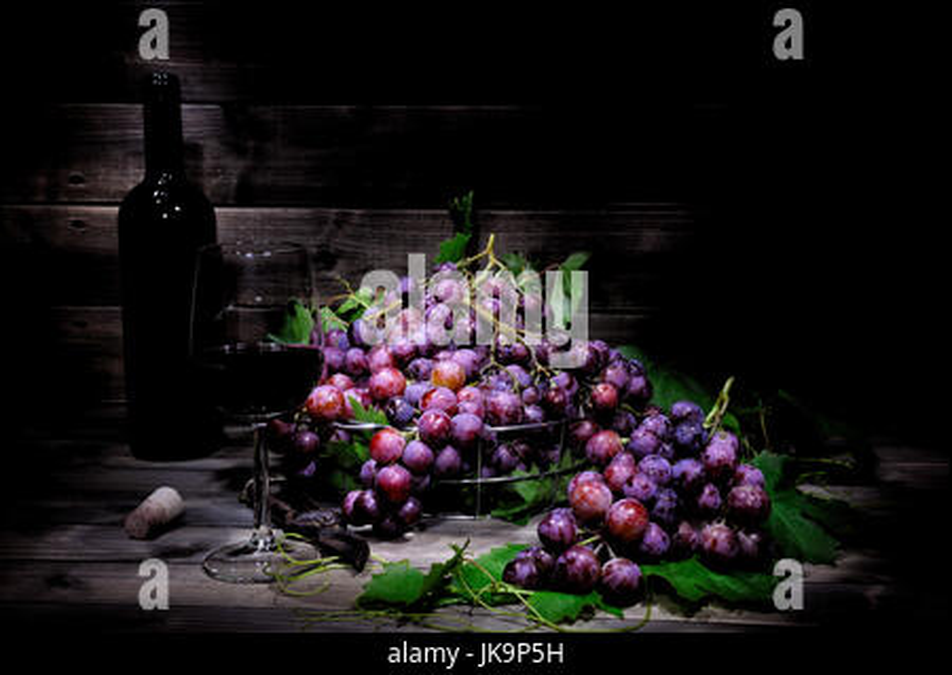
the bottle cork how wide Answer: about 21 mm
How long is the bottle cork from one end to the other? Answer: about 43 mm
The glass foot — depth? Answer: about 836 mm
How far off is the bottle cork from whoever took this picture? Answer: about 881 mm
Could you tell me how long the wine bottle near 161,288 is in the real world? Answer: about 295 mm
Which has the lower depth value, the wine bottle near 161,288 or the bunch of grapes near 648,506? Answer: the bunch of grapes
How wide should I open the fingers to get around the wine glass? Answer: about 75 mm
